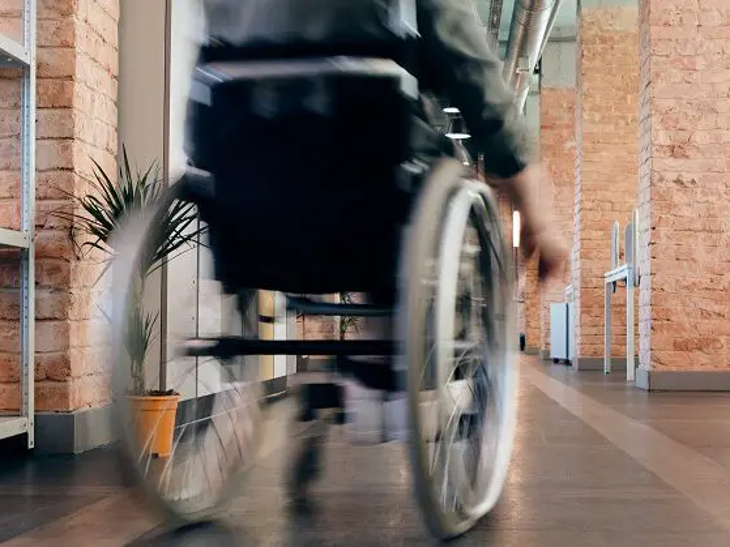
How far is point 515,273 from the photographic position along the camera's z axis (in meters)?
2.01

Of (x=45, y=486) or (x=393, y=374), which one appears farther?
(x=45, y=486)

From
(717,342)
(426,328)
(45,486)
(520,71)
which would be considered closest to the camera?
(426,328)

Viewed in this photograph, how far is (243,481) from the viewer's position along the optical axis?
217cm

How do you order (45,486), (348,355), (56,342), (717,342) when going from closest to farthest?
1. (348,355)
2. (45,486)
3. (56,342)
4. (717,342)

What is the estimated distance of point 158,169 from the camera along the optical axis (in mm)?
3563

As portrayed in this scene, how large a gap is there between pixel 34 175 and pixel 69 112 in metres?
0.24

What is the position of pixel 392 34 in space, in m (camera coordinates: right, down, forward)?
(0.05, -0.40, 1.62)

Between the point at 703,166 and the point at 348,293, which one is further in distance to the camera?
the point at 703,166

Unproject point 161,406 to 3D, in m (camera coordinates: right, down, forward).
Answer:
(-0.47, 0.31, 2.25)

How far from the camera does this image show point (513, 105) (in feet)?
6.16

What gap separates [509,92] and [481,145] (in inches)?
4.5

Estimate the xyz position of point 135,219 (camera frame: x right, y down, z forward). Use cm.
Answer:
(-43, -10, 182)

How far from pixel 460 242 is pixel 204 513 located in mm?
842

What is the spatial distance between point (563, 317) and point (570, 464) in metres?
8.15

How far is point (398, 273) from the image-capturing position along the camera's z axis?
1646 millimetres

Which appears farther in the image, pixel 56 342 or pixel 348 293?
pixel 56 342

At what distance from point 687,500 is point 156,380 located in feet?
6.22

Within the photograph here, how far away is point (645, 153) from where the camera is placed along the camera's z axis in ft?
21.0

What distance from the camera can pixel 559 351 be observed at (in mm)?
10983

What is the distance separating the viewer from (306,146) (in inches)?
67.2

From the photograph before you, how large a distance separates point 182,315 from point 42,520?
1.96 ft

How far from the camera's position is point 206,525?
200 cm
